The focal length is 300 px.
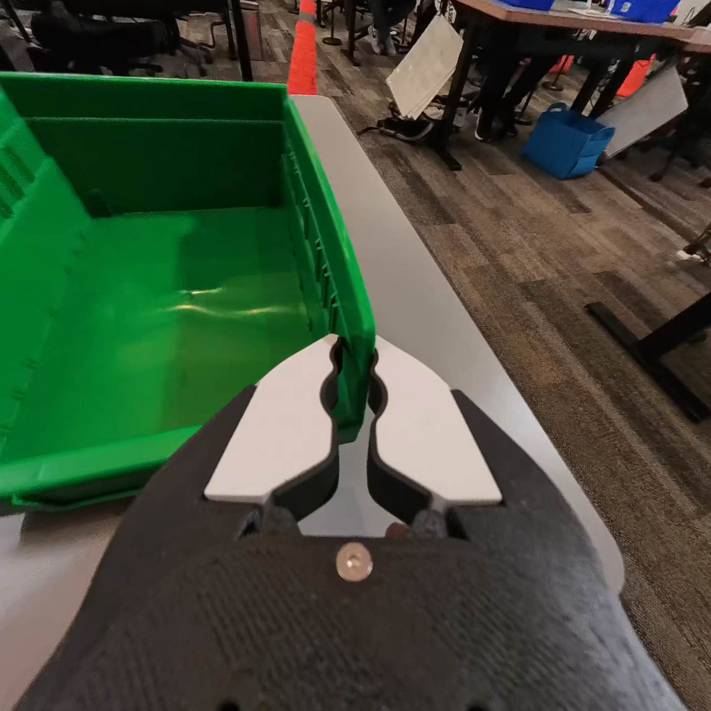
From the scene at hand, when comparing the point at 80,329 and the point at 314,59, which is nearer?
the point at 80,329

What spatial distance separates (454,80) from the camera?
1833mm

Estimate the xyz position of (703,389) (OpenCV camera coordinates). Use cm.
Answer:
(130.8, 12.6, 112.1)

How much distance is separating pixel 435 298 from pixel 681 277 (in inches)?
81.56

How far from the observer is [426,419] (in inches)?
3.34

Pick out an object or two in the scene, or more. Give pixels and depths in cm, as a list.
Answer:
- empty green bin (154, 96): 23.5 cm
- blue bag (569, 142): 195.4 cm
- orange cone (304, 50): 220.2 cm

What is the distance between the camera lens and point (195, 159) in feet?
0.893

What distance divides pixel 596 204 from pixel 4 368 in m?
2.653

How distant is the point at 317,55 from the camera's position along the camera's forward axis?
11.073 feet

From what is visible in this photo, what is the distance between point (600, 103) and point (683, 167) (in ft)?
3.135

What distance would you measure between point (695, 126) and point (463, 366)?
10.728 feet

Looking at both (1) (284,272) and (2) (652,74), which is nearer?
(1) (284,272)

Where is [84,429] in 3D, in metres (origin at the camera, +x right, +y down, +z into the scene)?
(-0.163, 0.044, 0.180)

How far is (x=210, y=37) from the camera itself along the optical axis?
325.3 cm

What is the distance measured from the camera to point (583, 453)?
949mm

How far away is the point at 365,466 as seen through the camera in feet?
0.595

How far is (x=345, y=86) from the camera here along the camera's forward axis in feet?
9.370

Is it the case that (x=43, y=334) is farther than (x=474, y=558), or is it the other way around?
(x=43, y=334)
